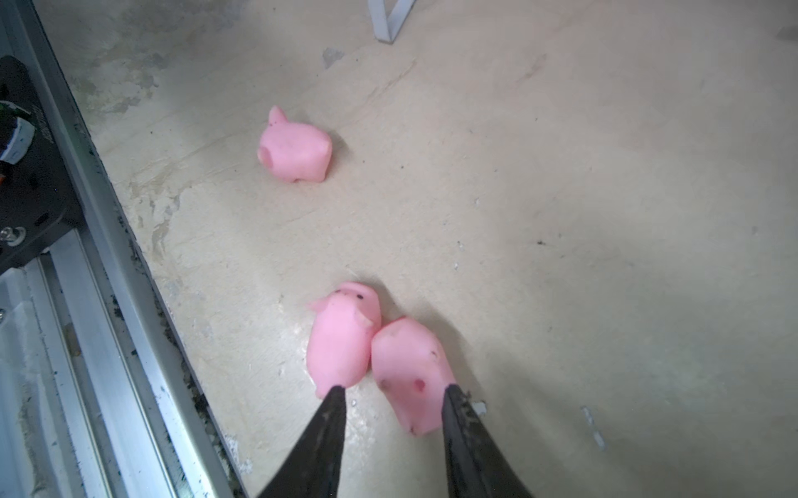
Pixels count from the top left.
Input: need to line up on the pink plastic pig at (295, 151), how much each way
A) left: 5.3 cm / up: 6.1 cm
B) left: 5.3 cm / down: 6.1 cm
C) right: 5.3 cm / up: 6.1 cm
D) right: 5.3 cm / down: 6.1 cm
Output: A) left: 5.3 cm / up: 6.1 cm
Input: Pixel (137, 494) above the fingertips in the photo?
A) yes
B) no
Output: B) no
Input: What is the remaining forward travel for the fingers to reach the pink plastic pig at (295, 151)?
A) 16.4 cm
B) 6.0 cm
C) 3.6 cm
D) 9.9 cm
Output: D) 9.9 cm
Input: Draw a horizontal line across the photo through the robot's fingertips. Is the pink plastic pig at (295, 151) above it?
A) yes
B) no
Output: A) yes
